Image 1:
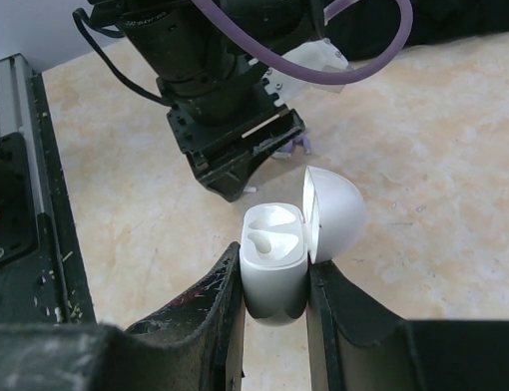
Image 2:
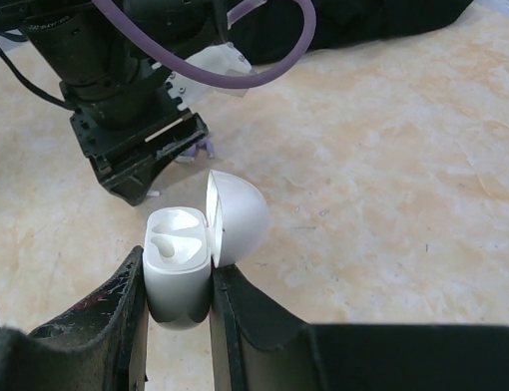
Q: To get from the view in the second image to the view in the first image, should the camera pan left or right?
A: left
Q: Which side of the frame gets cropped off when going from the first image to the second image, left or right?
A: left
